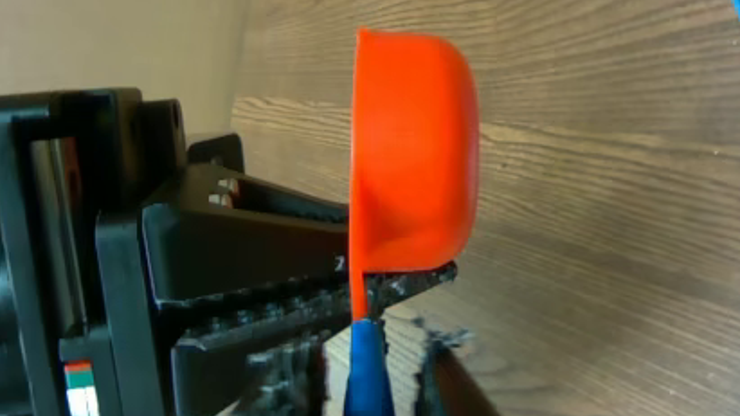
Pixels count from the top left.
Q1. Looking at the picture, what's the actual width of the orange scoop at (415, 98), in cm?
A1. Width-wise, the orange scoop at (415, 98) comes in at 3.0cm.

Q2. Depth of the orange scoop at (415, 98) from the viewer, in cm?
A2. The distance from the camera to the orange scoop at (415, 98) is 13.2cm.

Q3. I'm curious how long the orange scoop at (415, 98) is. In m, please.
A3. The object referred to as the orange scoop at (415, 98) is roughly 0.057m long.

